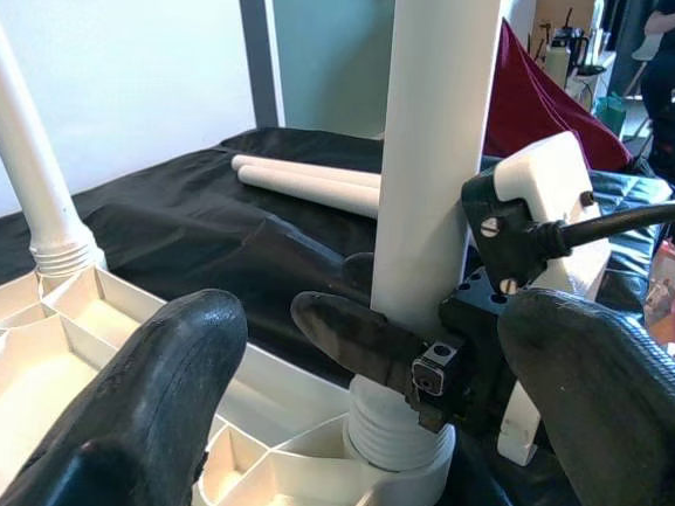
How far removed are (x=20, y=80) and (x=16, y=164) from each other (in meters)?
0.066

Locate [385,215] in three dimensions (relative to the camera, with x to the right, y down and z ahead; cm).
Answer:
(1.9, -1.5, 19.0)

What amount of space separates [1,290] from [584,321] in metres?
0.458

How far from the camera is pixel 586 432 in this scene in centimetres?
7.5

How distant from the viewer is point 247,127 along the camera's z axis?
0.959 meters

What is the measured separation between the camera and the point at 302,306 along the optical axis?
216mm

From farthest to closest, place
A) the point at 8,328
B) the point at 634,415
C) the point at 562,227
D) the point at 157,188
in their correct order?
the point at 157,188, the point at 8,328, the point at 562,227, the point at 634,415

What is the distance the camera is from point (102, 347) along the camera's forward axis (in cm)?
32.1

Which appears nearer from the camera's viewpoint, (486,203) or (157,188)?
(486,203)

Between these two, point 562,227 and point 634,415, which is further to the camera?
point 562,227

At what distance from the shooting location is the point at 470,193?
0.170 metres

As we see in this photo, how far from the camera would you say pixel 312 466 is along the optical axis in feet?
0.780

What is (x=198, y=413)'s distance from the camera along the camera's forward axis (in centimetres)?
7.6

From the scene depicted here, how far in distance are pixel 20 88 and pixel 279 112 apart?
0.672 m

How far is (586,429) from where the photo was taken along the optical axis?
0.247 ft

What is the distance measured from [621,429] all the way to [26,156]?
44.1cm

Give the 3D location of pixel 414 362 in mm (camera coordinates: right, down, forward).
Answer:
(29, 41, 175)
